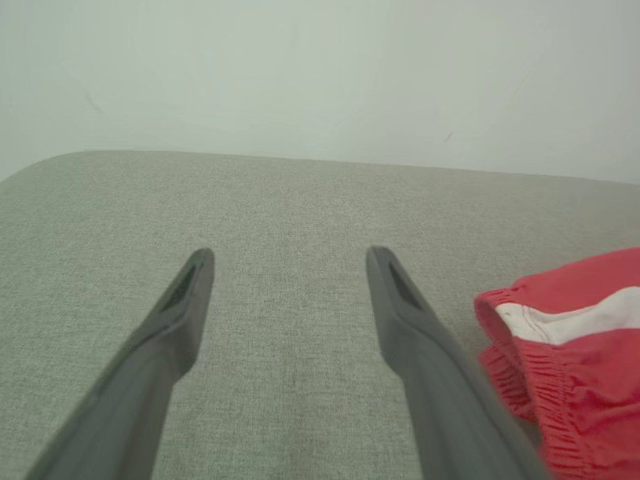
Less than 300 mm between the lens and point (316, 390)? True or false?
true

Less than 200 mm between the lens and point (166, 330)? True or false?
true

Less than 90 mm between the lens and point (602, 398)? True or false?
false

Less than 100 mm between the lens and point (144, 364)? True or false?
true

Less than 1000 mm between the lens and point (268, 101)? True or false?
true

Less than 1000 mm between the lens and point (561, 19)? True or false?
true

